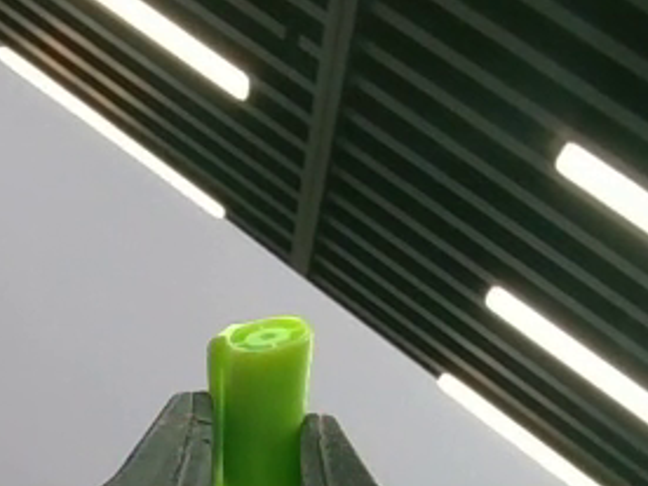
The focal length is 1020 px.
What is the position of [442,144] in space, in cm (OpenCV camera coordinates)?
(28.9, -24.0, 255.9)

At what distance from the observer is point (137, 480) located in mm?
108

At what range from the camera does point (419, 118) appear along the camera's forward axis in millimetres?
2554

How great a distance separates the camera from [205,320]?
3.036 ft

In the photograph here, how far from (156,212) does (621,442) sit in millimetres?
2484

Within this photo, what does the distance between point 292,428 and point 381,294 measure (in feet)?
10.856

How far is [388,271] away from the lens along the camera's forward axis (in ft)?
10.780

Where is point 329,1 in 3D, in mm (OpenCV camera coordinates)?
(9, -557, 2397)

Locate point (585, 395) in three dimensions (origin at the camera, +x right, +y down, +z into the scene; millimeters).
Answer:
(775, 458, 3051)

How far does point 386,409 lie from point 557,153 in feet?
5.069

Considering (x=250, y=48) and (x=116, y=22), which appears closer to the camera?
(x=250, y=48)

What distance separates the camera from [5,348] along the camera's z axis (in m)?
0.893

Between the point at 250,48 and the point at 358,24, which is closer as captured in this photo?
the point at 358,24

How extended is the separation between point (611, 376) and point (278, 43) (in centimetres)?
129.8

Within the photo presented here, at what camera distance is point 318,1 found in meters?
2.436

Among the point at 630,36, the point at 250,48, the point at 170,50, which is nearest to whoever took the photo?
the point at 630,36

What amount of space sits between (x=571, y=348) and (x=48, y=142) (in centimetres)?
215.9

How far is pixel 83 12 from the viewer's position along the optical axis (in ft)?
10.577

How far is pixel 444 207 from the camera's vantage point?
281.5cm

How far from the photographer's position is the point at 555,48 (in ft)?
6.906

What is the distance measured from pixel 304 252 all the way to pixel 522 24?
1.562m

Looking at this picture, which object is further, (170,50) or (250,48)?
(170,50)

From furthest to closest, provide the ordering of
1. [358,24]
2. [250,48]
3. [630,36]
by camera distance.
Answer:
[250,48] > [358,24] > [630,36]
